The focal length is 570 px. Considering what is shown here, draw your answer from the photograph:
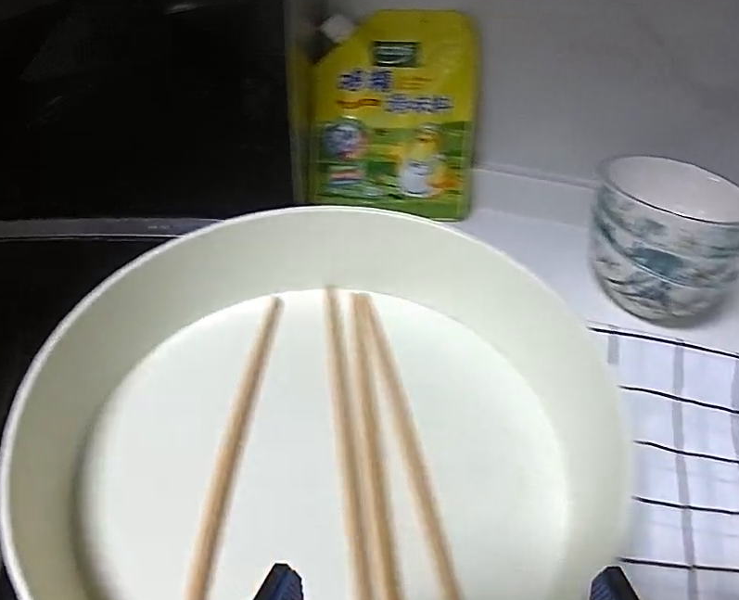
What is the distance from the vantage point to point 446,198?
467 millimetres

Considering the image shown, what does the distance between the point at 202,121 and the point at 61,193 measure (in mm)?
176

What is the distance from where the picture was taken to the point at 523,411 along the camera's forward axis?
301 mm

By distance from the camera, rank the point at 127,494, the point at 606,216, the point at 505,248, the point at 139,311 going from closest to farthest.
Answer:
1. the point at 127,494
2. the point at 139,311
3. the point at 606,216
4. the point at 505,248

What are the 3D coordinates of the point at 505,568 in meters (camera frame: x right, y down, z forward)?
(0.061, 0.121, 0.233)

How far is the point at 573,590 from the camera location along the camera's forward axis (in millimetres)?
198

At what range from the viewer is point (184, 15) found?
356 mm

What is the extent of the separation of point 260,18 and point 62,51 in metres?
0.177

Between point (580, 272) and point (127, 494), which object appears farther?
point (580, 272)

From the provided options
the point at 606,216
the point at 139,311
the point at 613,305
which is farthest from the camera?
the point at 613,305

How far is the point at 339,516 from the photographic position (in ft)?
0.833

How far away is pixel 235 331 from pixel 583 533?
0.761 feet

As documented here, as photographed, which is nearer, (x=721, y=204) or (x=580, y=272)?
(x=721, y=204)

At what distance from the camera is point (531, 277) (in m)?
0.296

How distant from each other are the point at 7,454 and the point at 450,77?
38.9 cm

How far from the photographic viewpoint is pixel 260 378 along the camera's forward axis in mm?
318

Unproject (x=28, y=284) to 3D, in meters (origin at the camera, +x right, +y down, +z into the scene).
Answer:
(-0.304, -0.031, 0.443)

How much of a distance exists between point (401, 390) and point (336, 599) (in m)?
0.122

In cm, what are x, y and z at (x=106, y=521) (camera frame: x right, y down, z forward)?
(-13.8, 10.4, 25.2)

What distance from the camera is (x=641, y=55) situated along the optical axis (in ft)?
1.258

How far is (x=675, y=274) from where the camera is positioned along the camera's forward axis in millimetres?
337

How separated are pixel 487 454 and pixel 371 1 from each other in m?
0.351
